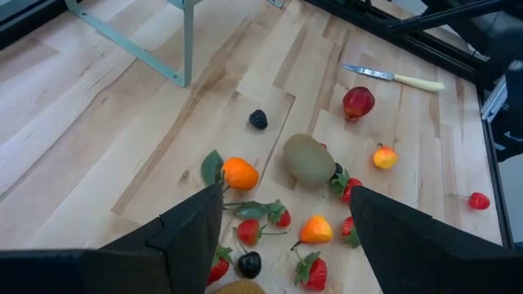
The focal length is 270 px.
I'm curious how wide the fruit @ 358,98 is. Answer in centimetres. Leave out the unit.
4.8
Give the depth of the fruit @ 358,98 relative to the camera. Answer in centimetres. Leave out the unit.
40.3
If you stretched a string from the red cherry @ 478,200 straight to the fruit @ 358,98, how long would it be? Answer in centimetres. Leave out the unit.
23.5
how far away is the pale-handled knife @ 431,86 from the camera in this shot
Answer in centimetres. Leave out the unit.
51.5
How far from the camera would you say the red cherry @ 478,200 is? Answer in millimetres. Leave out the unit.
391
